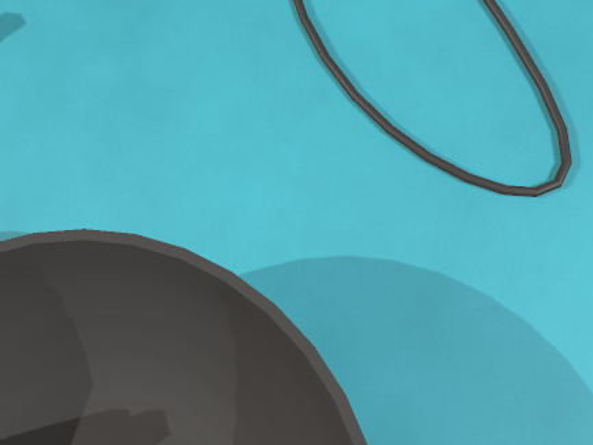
distance camera to the bowl at (60, 421) (m) ... 0.217
d(the spot at pixel (366, 195), the bowl at (60, 421)) (m) ... 0.120
Euclidean distance the spot at pixel (344, 281) to the spot at pixel (448, 206) (m) ... 0.041
the spot at pixel (344, 281) depth (from camera) (m) ... 0.225
depth reading for the spot at pixel (366, 195) (m) ... 0.232
the spot at pixel (139, 30) depth (from camera) (m) ... 0.259
